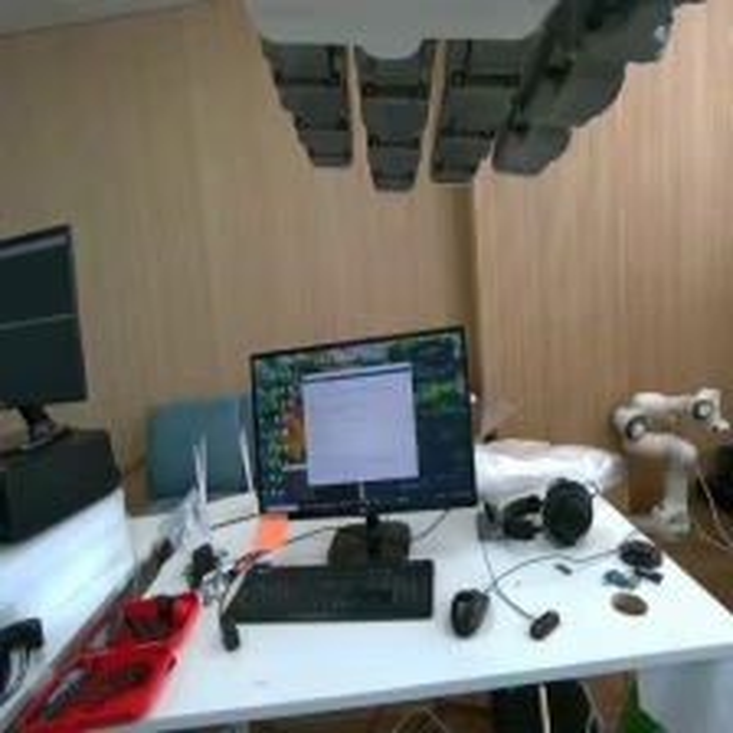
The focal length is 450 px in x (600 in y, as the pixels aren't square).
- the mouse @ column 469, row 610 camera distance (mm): 835
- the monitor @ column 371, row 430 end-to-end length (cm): 54.7
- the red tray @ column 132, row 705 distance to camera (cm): 74.8
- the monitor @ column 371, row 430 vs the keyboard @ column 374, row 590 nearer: keyboard
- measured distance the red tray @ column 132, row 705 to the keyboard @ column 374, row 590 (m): 0.466
